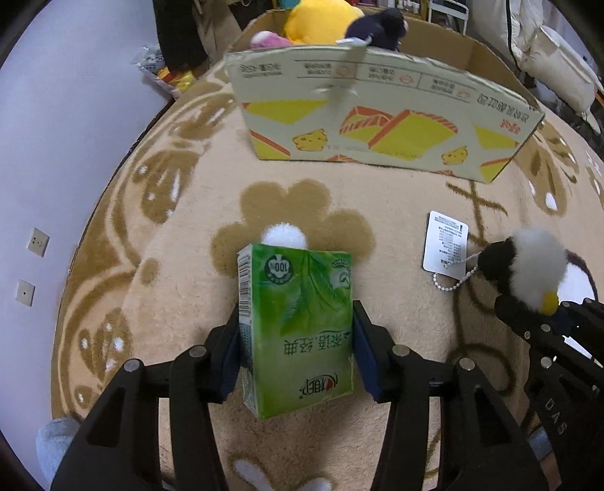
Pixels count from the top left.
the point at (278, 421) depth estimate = 119 millimetres.
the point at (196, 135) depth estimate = 237 millimetres.
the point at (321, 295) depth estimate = 97 millimetres.
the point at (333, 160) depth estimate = 194 millimetres.
